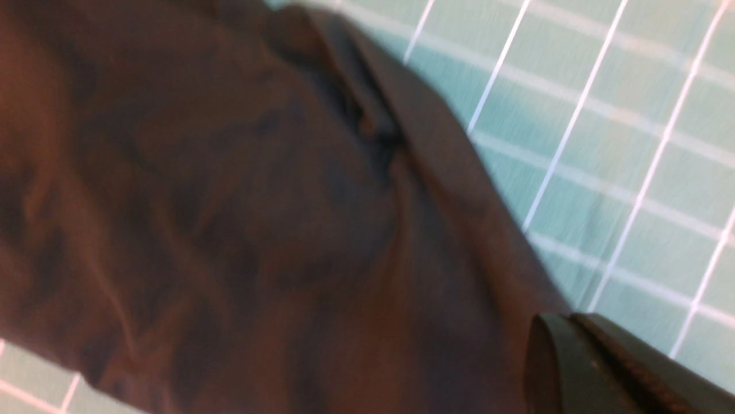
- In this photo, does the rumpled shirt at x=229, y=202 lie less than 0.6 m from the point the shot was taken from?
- yes
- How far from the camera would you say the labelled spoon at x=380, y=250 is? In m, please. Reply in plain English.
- There isn't a labelled spoon in this view.
